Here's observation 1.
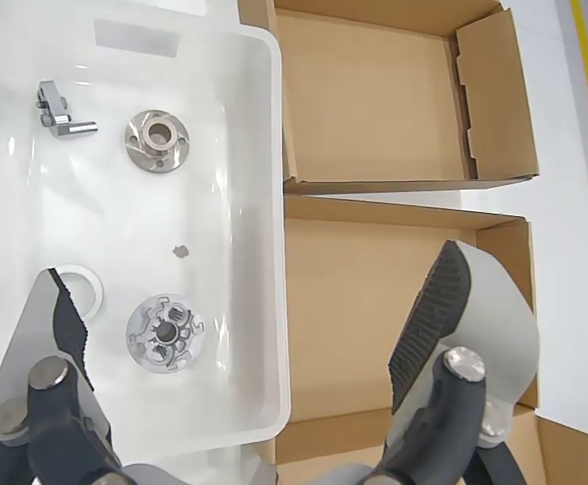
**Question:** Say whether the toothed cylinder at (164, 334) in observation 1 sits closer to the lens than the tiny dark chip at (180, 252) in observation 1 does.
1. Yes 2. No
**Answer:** 1. Yes

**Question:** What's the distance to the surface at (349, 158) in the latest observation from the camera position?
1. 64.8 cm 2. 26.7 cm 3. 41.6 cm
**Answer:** 3. 41.6 cm

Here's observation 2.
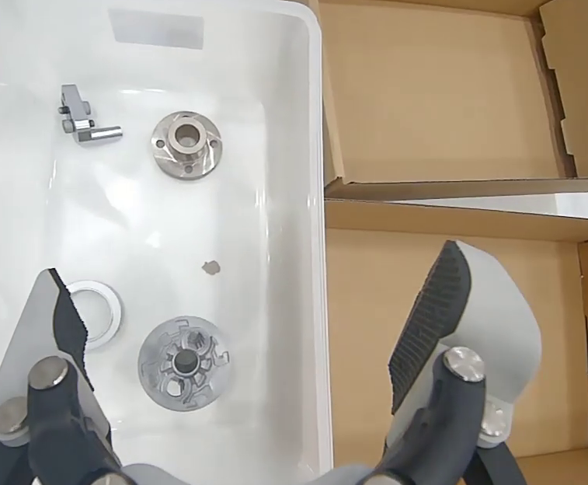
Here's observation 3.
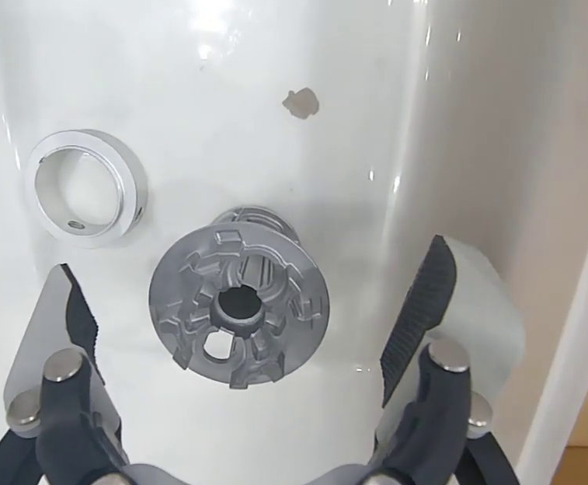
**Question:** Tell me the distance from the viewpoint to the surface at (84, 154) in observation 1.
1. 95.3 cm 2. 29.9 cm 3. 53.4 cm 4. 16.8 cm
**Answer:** 2. 29.9 cm

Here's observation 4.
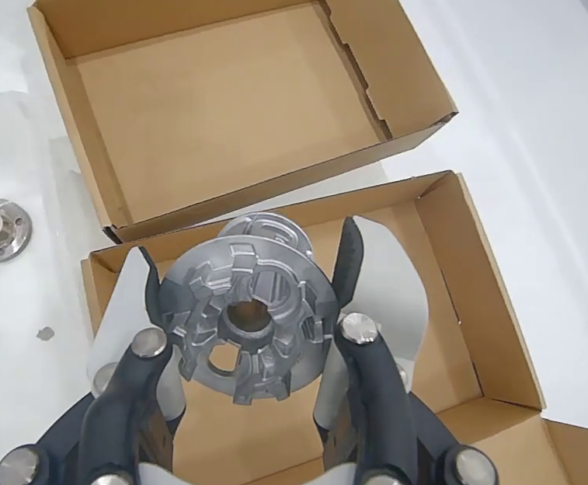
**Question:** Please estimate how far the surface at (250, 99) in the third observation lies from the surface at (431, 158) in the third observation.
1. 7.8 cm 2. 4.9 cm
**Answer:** 1. 7.8 cm

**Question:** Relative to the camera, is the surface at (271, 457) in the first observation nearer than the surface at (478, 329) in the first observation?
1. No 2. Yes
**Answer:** 1. No

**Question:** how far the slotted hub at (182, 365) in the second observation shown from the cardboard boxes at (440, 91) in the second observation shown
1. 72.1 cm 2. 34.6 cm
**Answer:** 2. 34.6 cm

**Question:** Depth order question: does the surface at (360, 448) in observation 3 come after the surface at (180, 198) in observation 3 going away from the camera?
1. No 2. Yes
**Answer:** 2. Yes

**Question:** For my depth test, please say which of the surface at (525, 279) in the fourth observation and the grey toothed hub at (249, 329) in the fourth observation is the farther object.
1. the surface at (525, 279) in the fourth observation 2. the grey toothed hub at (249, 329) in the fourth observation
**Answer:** 1. the surface at (525, 279) in the fourth observation

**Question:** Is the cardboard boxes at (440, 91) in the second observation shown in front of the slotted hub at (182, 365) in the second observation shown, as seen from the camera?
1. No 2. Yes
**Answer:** 1. No

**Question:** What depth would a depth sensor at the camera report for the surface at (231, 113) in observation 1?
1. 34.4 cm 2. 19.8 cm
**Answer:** 1. 34.4 cm

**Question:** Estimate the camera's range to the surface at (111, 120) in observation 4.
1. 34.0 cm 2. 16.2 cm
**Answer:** 1. 34.0 cm

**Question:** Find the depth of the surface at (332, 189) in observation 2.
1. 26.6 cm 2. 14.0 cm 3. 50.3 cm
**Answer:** 1. 26.6 cm

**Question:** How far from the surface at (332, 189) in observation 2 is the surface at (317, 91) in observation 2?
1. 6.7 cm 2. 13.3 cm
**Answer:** 1. 6.7 cm

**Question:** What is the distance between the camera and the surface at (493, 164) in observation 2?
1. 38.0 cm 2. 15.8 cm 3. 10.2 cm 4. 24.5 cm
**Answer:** 1. 38.0 cm

